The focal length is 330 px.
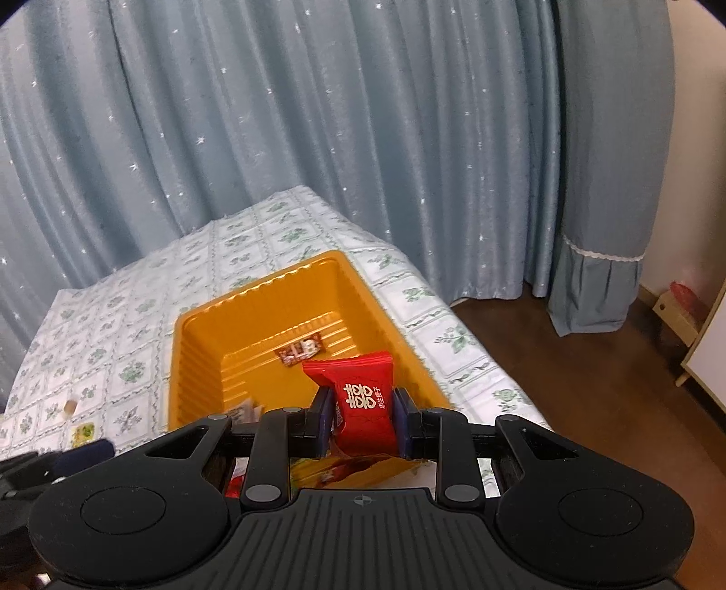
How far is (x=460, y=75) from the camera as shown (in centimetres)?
85.1

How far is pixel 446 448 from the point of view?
75 millimetres

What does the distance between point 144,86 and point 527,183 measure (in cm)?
123.4

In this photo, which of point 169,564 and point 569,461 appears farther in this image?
point 569,461

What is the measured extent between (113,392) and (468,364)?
46.9cm

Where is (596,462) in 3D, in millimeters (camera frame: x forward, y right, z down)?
(58, 53, 34)

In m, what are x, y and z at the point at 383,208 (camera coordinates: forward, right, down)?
(1.020, 0.069, -0.326)

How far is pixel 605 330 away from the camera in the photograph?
1170 mm

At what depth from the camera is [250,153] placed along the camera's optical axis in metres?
0.741

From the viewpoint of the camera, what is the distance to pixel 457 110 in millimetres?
928

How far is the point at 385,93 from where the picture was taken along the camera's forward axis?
29.91 inches

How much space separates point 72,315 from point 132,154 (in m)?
0.413

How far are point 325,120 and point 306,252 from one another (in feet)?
1.687

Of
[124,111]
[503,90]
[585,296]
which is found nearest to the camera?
[124,111]

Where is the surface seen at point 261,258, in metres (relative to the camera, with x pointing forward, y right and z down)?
(0.555, -0.169, -0.093)

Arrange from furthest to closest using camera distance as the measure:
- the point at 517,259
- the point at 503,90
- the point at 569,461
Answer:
the point at 517,259, the point at 503,90, the point at 569,461

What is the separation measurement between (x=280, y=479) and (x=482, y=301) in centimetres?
152.9

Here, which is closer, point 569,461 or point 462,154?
point 569,461

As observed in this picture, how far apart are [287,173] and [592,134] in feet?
2.937

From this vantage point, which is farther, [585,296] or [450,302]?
[450,302]

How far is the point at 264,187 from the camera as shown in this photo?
0.803 m

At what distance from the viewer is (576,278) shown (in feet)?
3.550

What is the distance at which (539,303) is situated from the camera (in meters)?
1.391
